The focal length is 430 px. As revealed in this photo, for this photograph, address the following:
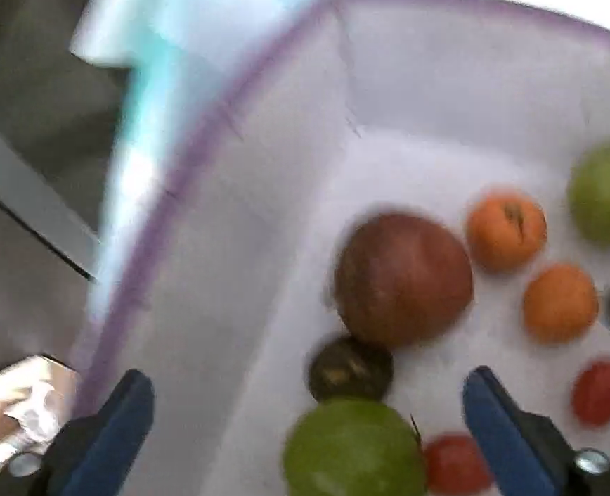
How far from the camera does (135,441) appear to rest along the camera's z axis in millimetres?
93

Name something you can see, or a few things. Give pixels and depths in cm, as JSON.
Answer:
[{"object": "small dark fruit", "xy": [349, 371], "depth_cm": 22.2}, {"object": "large red apple", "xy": [402, 279], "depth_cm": 19.5}]

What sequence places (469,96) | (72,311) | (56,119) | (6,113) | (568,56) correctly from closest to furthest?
1. (568,56)
2. (469,96)
3. (6,113)
4. (56,119)
5. (72,311)

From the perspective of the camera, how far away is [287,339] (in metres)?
0.254

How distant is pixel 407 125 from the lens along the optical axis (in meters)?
0.293

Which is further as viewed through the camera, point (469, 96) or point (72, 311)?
point (72, 311)

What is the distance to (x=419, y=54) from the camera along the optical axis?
23.8 cm

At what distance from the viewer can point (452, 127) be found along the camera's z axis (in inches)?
11.06

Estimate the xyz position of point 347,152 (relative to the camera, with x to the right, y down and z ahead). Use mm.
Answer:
(31, -69, 309)

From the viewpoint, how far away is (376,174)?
301mm

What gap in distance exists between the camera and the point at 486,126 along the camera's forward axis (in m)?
0.269

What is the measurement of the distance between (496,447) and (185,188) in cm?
16.5

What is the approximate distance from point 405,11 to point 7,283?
653mm

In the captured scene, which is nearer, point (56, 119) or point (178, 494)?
point (178, 494)

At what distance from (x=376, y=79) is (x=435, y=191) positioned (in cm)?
8.6

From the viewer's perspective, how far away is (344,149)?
30.8cm

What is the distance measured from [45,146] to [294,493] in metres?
0.460

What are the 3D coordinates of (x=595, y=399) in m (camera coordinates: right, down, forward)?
(0.158, 0.081, 0.187)
